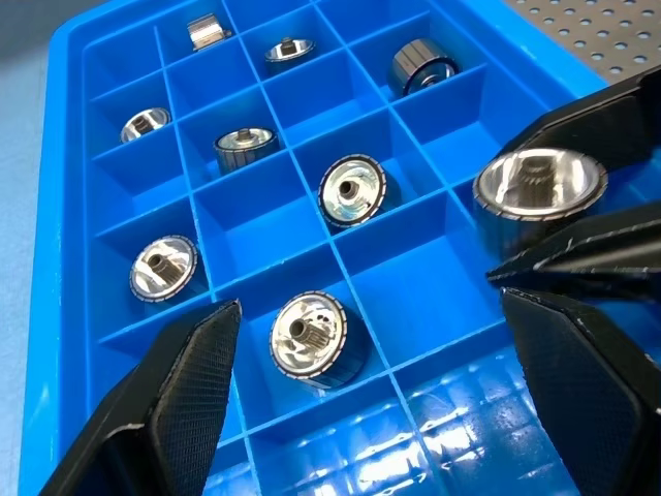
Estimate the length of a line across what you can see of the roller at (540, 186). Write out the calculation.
Real size ≈ 3.9 cm
Opposite edges: (477, 222), (592, 158)
Size in the image = √((592 - 477)² + (222 - 158)²) = 132 px
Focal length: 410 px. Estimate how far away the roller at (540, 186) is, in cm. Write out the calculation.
Distance = focal length × real size / size in the image = 410 × 3.9 / 132 = 12.1 cm
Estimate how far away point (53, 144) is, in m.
0.202
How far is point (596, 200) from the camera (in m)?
0.115
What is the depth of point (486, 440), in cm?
14.4
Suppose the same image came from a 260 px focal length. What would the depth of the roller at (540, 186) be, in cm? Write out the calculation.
Distance = focal length × real size / size in the image = 260 × 3.9 / 132 = 7.7 cm
